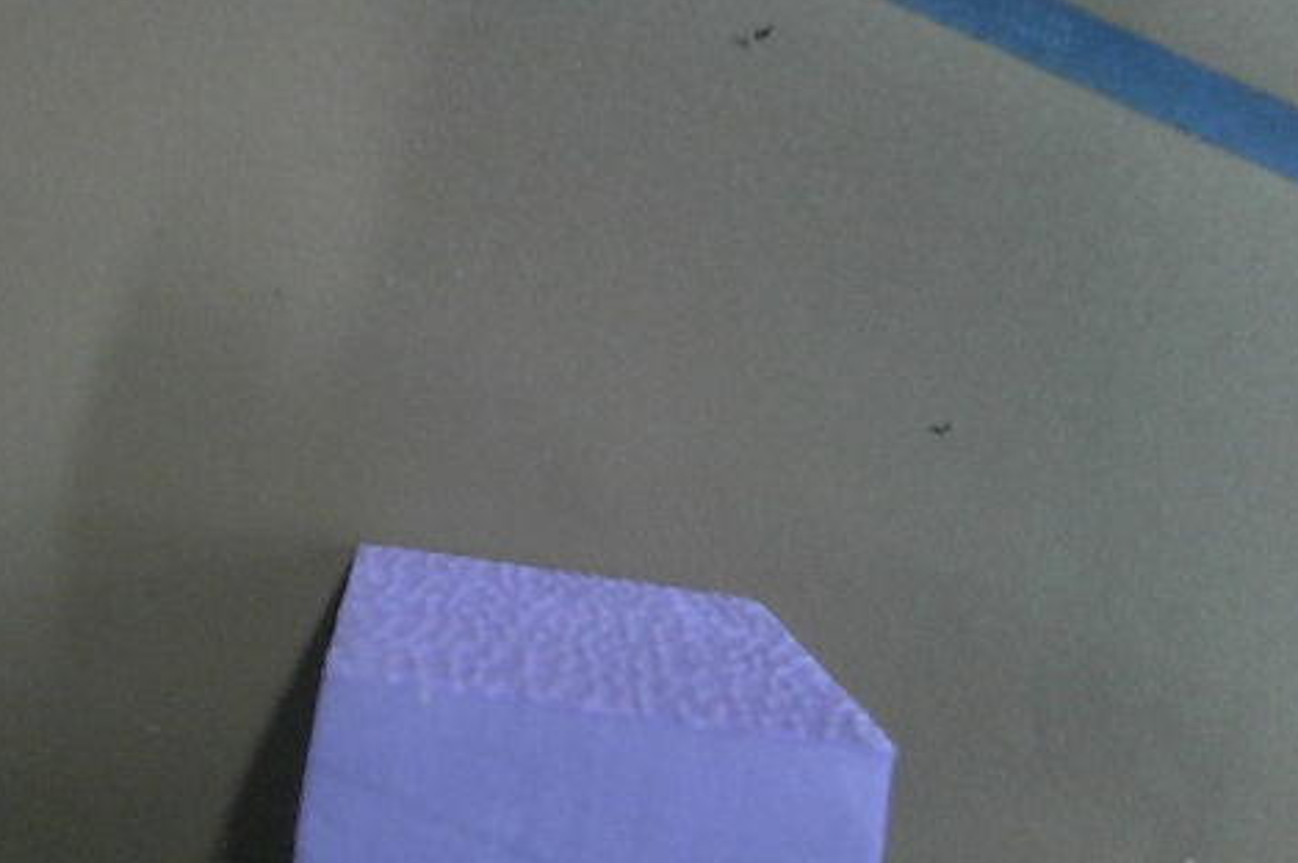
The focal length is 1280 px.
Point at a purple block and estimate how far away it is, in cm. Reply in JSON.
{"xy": [596, 797], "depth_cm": 13.2}
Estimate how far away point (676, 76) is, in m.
0.19
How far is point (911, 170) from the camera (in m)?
0.19
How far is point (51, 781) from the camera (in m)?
0.19
